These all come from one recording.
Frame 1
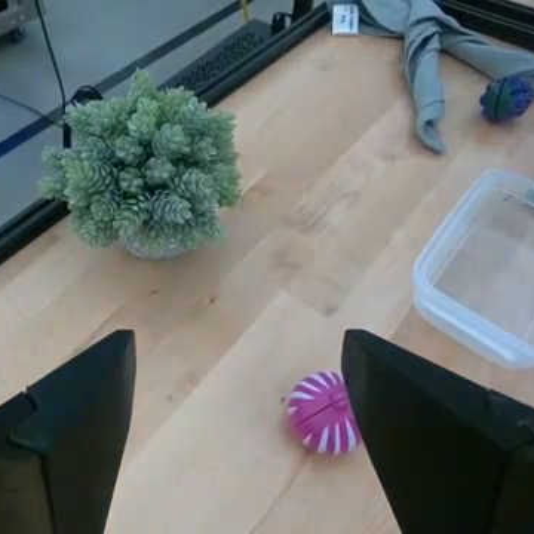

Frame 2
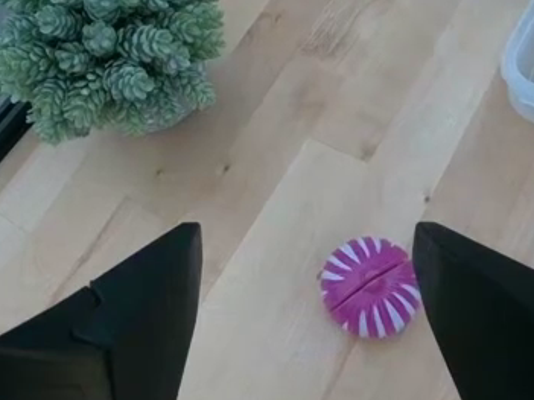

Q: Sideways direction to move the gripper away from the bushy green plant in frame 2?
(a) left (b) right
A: (b) right
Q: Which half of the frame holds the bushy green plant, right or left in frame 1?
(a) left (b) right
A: (a) left
